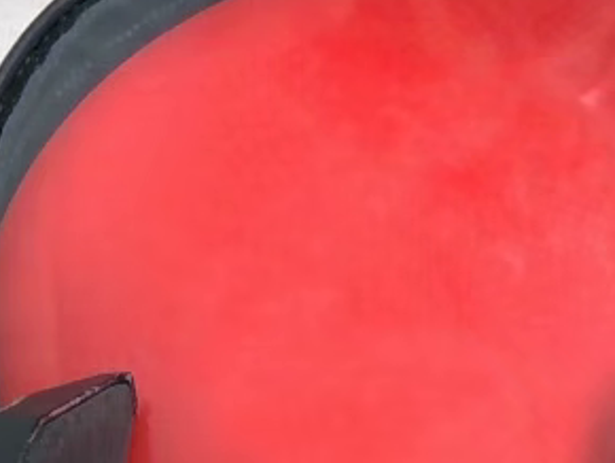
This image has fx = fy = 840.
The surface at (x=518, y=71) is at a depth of 0.137 meters.
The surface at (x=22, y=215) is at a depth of 0.115 meters.
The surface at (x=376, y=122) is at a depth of 0.131 meters.
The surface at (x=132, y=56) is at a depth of 0.135 meters.
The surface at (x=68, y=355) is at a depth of 0.104 meters.
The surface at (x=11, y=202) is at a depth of 0.116 meters.
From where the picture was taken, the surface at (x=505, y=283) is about 0.115 meters away.
